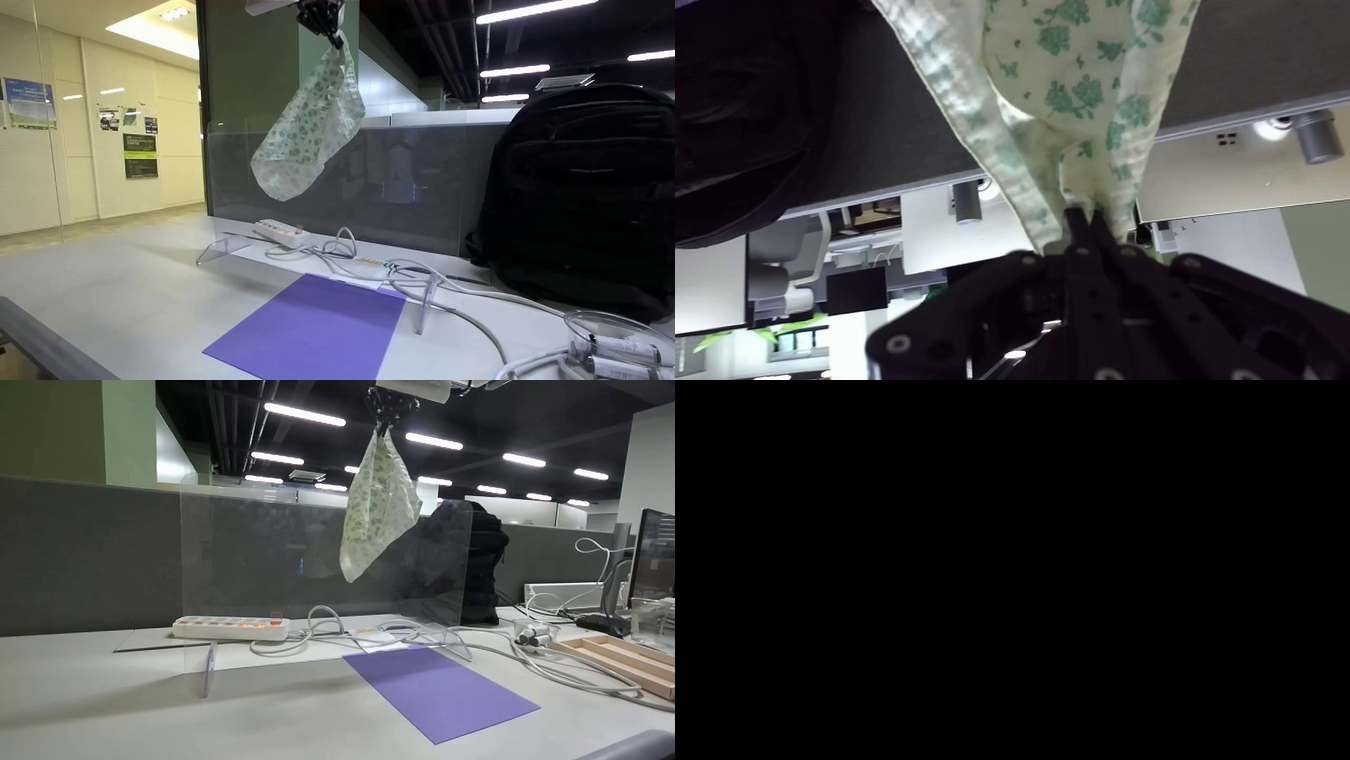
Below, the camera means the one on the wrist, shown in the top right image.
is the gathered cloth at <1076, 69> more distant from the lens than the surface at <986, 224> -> no
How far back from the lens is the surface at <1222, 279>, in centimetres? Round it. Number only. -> 11
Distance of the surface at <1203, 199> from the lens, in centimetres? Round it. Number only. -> 80
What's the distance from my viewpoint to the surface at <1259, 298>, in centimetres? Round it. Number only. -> 10
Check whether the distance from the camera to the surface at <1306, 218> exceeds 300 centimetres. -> no
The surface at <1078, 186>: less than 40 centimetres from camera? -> yes
